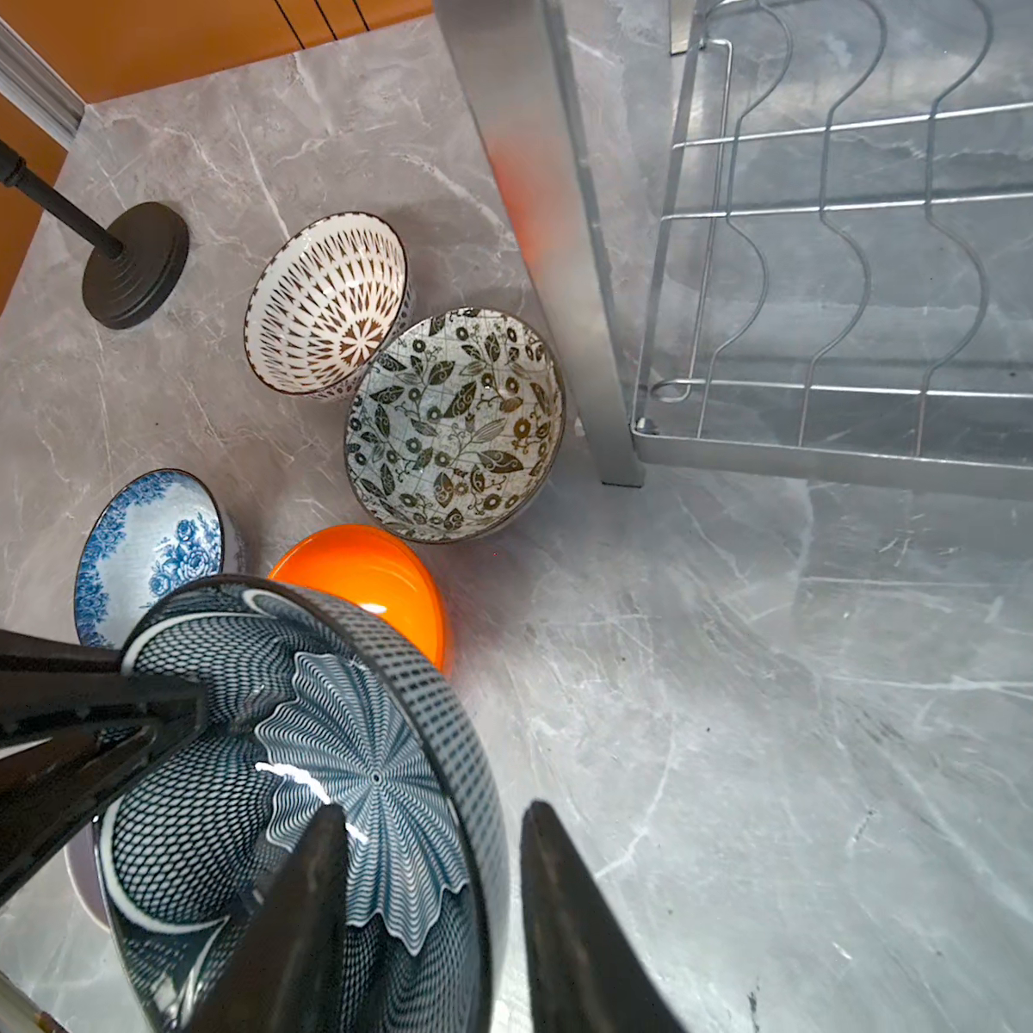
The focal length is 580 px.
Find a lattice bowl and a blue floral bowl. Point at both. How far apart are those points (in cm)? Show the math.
Lattice bowl: at (326, 303), depth: about 38.8 cm
Blue floral bowl: at (154, 546), depth: about 39.0 cm
Difference in the image plane: about 19.1 cm
Depth difference = 39.0 - 38.8 = 0.2 cm
Total distance = sqrt(difference in the image plane^2 + depth difference^2) = sqrt(19.1^2 + 0.2^2) = 19.1 cm
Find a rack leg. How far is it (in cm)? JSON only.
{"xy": [574, 268], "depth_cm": 15.7}
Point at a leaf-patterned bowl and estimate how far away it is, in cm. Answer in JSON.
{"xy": [456, 424], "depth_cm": 33.3}
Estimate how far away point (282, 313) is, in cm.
37.7
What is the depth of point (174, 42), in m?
0.576
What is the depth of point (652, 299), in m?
0.320
